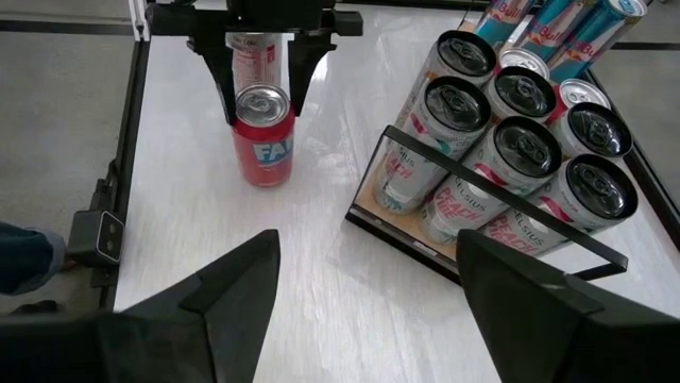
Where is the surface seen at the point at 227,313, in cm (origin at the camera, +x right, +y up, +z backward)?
(-2.3, -2.5, -6.9)

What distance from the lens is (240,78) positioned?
16.64 inches

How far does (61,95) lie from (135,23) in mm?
1149

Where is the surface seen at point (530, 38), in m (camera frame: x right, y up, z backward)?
(0.266, 0.210, -0.479)

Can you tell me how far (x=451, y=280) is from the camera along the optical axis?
16.24 inches

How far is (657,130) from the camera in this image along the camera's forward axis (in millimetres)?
1850

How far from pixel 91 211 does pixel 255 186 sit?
170 millimetres

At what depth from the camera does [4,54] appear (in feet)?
4.501

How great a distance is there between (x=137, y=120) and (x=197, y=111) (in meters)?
0.075

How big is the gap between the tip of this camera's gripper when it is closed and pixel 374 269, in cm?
30.8

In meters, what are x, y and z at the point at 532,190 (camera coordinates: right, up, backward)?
(0.147, -0.002, -0.261)

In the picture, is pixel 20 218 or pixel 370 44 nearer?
pixel 370 44

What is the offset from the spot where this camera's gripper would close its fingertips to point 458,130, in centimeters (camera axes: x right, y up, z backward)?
(7.7, 6.2, -14.8)

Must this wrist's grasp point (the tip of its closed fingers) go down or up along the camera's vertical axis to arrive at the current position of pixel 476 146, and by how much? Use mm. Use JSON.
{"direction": "up", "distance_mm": 53}

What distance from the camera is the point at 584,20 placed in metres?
0.441

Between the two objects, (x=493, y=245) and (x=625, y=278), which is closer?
(x=493, y=245)

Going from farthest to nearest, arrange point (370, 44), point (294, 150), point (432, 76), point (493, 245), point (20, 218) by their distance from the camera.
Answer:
point (20, 218), point (370, 44), point (294, 150), point (432, 76), point (493, 245)

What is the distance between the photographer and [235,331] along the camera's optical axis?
7.3cm

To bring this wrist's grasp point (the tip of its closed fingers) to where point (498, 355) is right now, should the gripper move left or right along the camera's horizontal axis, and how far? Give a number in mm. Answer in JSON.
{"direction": "right", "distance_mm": 28}

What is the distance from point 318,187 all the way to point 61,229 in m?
1.103

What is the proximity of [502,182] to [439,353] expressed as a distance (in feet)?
0.713

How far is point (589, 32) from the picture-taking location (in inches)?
17.48

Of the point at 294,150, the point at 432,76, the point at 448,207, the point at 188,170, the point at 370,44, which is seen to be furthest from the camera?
the point at 370,44

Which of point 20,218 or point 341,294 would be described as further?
point 20,218

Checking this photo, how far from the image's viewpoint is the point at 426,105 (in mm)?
259

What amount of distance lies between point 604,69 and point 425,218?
2377 millimetres

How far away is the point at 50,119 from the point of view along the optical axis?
1273mm
